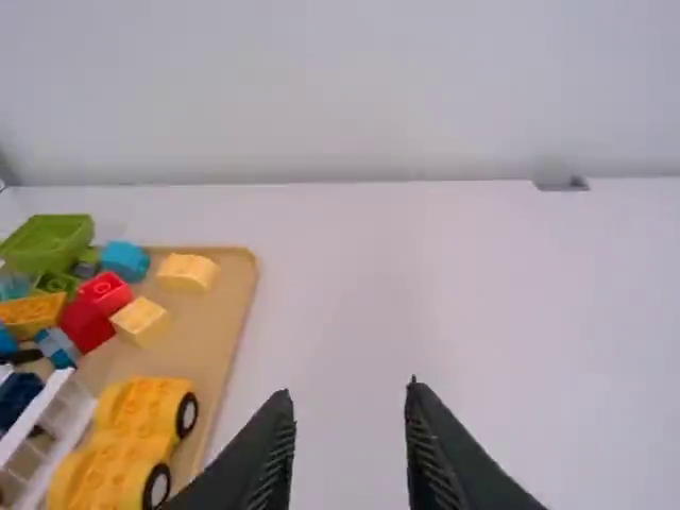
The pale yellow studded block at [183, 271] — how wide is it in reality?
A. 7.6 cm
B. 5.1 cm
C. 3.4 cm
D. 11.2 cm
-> B
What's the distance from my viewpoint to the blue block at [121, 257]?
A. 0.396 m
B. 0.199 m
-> A
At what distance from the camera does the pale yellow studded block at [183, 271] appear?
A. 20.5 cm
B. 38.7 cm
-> B
